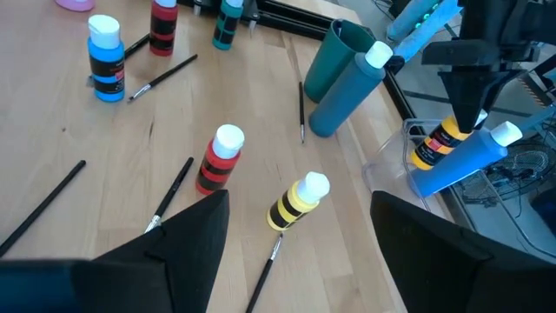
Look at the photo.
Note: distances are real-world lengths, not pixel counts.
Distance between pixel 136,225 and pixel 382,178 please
36.4 centimetres
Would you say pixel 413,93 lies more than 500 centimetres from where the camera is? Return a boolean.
false
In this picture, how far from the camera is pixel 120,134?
32.9 centimetres
